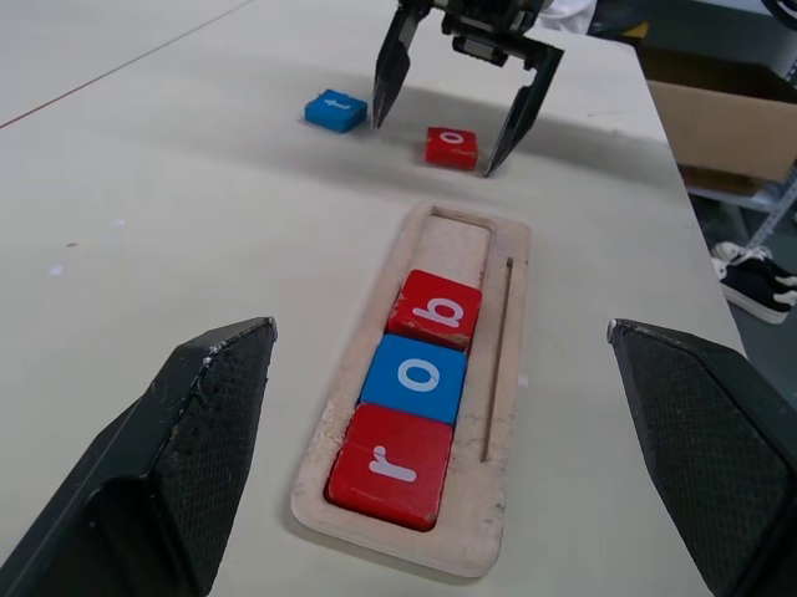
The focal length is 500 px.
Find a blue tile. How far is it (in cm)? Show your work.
Location: (416, 376)
Opposite edges: (371, 367), (461, 389)
Size in pixels = sqrt((461 - 371)^2 + (389 - 367)^2) = 93 px
True size ≈ 3.1 cm
Depth = focal length * true size / size in pixels = 500 * 3.1 / 93 = 16.7 cm
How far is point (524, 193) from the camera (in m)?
0.285
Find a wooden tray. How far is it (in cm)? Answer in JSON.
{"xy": [475, 249], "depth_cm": 23.5}
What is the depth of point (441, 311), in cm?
19.0
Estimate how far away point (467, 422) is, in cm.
16.3
